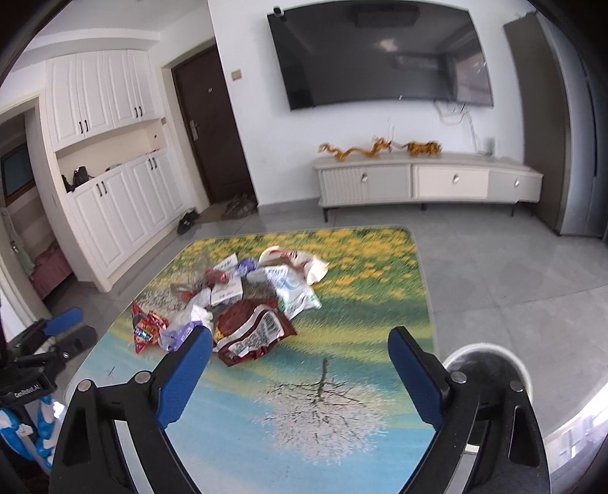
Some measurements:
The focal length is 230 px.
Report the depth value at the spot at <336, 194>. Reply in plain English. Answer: The distance between the camera and the spot at <336, 194> comes out to 58.9 inches.
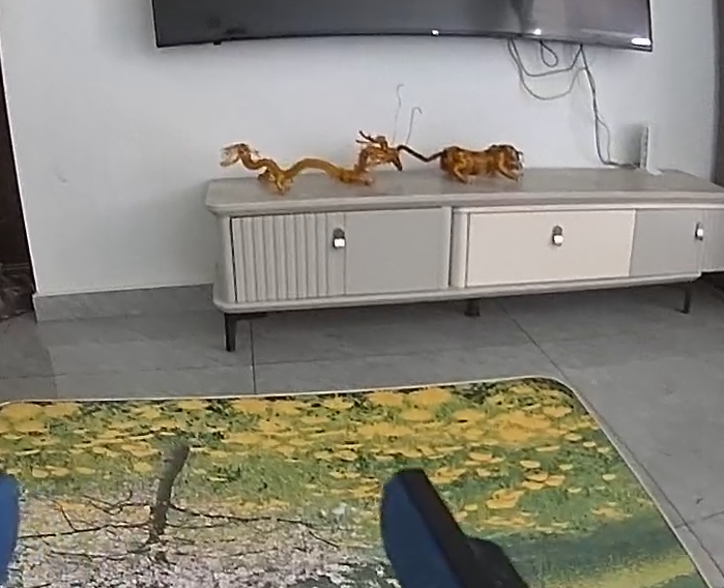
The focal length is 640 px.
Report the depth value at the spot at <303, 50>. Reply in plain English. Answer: The distance between the camera and the spot at <303, 50> comes out to 67.5 inches.
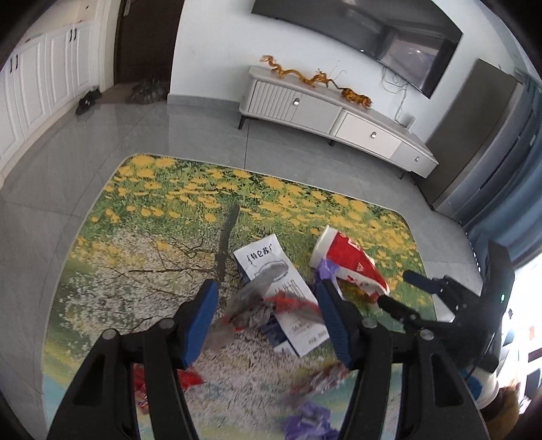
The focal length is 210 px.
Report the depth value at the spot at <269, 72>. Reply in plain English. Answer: The distance between the camera and the spot at <269, 72> comes out to 42.7 inches.
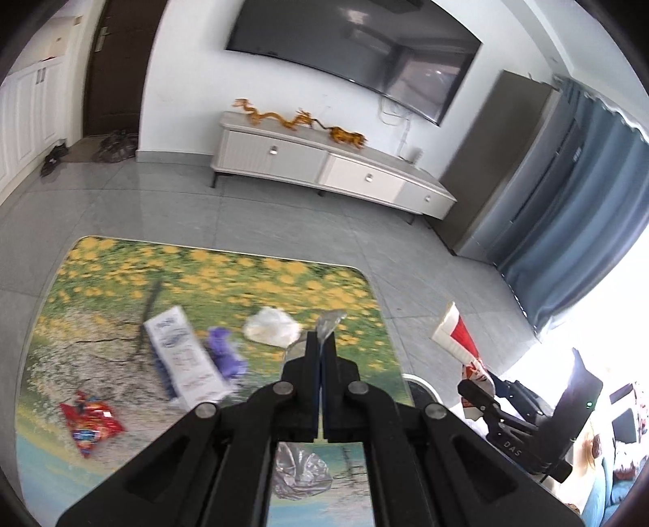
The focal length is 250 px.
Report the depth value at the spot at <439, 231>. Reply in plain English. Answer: The distance between the camera and the spot at <439, 231> comes out to 78.8 inches.
